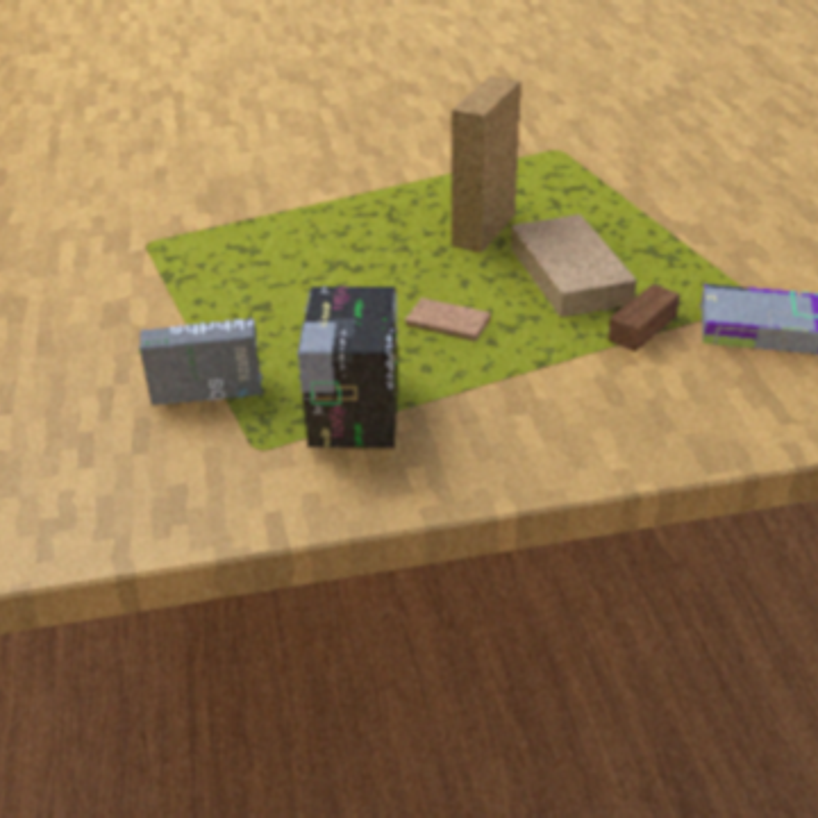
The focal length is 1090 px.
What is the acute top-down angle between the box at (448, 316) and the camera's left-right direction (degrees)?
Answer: 23
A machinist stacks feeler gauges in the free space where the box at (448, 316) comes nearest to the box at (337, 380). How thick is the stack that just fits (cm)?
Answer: 6
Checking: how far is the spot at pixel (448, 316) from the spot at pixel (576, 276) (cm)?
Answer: 9
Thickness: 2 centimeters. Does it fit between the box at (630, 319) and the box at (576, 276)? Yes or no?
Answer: no
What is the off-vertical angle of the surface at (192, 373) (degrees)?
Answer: 0
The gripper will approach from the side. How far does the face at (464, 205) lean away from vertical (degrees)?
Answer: 0
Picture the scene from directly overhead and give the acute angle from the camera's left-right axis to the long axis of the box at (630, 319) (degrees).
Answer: 50
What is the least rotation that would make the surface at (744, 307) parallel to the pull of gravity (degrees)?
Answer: 90
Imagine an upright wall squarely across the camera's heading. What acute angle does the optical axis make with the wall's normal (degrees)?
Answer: 39
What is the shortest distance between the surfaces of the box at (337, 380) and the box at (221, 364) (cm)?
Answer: 3
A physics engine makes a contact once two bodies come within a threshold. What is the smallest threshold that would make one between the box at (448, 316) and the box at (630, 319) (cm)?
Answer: 8
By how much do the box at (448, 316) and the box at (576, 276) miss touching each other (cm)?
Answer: 5
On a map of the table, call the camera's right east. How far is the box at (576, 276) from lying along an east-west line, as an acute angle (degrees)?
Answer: 74
